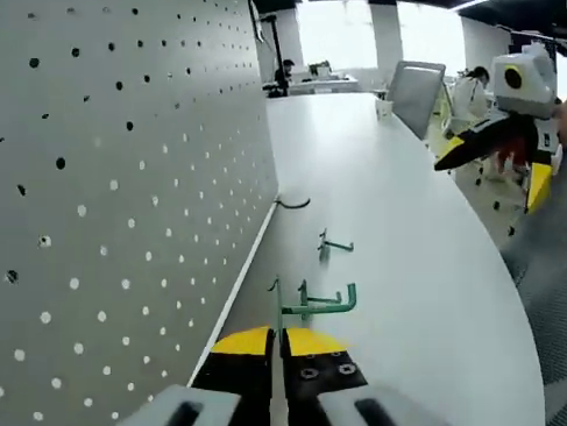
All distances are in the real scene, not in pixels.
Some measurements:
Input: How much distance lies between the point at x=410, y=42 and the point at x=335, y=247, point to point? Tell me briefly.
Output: They're about 6.088 meters apart.
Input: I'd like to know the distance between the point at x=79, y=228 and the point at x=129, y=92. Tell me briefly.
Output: It's about 0.083 meters.
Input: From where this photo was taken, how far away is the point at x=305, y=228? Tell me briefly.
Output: Depth: 0.358 meters.
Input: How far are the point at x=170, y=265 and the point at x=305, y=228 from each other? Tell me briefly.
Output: Around 0.228 meters, point to point.
